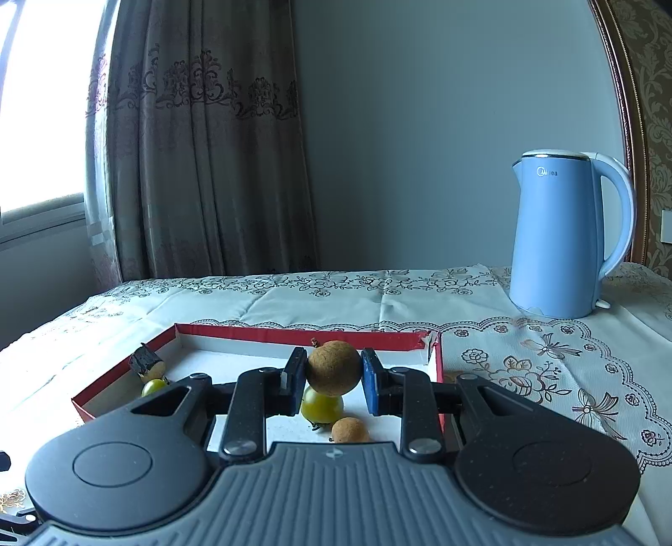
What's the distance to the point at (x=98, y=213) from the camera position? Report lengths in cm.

roughly 72.9 cm

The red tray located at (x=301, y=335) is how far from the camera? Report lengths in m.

roughly 0.328 m

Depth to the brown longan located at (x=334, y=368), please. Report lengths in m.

roughly 0.123 m

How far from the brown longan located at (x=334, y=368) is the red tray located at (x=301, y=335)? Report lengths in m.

roughly 0.209 m

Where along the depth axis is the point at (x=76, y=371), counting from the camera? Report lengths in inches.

roughly 12.2 in

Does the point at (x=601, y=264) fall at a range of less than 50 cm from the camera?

yes

